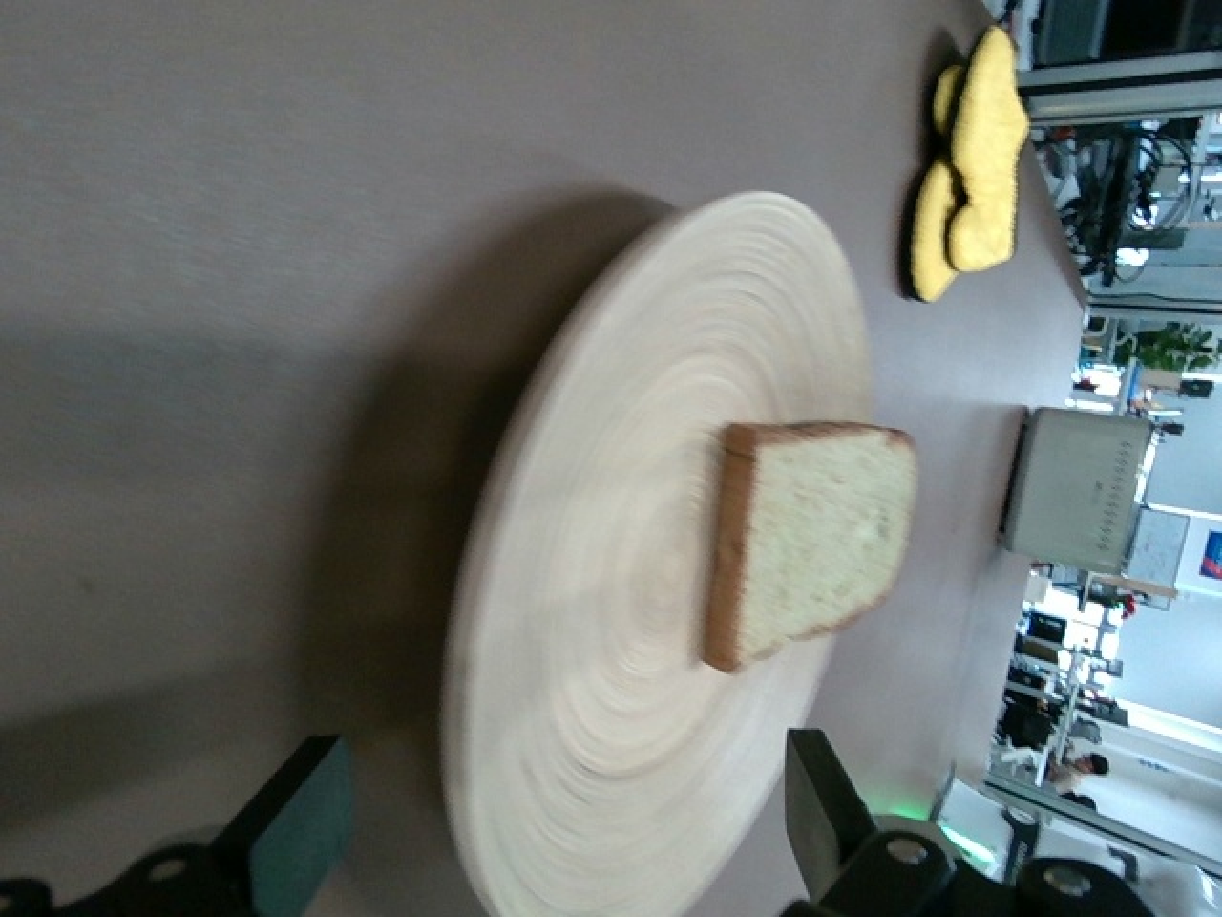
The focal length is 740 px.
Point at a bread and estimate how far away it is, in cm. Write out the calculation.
Location: (816, 495)
Endpoints: (802, 636), (824, 422)
Span in pixels = √((824 − 802)² + (636 − 422)²) = 215 px
Physical span ≈ 11.0 cm
Distance from the camera = focal length × physical span ÷ span in pixels = 740 × 11.0 ÷ 215 = 37.9 cm
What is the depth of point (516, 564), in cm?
20.7
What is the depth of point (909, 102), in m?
0.490
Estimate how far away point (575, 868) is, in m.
0.273
